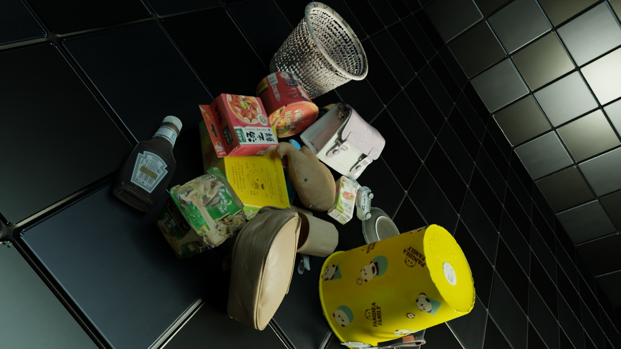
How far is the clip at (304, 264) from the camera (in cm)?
94.8
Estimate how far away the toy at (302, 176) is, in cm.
97.7
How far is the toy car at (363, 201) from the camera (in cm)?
116.2
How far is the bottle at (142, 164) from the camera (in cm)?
77.0
